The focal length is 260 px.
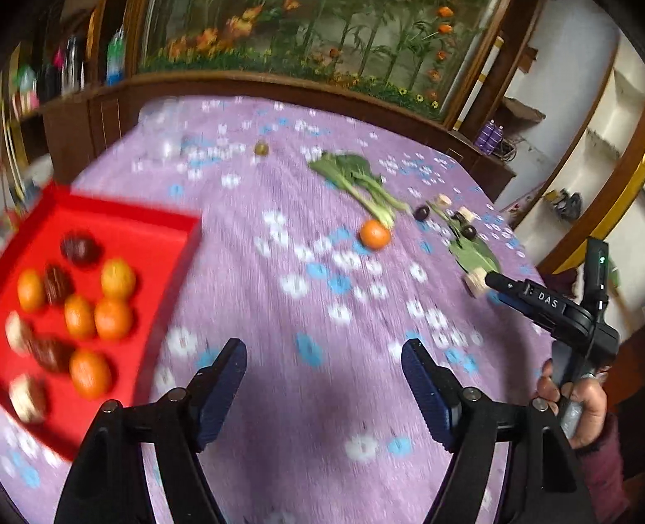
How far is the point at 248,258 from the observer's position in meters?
0.242

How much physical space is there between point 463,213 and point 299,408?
425 millimetres

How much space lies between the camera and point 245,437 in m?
0.139

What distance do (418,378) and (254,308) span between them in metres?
0.155

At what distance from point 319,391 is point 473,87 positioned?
1.823 meters

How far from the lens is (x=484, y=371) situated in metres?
0.226

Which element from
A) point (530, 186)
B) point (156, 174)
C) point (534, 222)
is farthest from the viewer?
point (530, 186)

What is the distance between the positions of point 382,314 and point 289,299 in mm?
91

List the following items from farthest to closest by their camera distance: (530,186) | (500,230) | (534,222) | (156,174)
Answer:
(530,186)
(534,222)
(500,230)
(156,174)

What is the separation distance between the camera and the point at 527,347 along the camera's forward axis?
270 mm

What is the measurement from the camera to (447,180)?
0.558m

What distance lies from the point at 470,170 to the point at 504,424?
164.7cm

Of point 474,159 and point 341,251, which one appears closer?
point 341,251

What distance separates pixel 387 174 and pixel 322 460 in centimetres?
46.2

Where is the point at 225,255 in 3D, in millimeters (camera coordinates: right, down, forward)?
(-95, -7, 237)

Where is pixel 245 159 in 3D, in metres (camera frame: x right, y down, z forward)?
(-0.119, -0.160, 0.361)

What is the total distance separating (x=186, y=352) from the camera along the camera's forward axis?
16.8cm

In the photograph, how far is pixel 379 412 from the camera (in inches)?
6.89

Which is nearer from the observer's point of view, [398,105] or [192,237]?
[192,237]

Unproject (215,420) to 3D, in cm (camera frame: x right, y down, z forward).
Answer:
(-3.7, 5.4, 7.0)

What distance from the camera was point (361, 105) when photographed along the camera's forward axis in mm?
1141

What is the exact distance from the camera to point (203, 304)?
0.649ft

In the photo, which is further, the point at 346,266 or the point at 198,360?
the point at 346,266
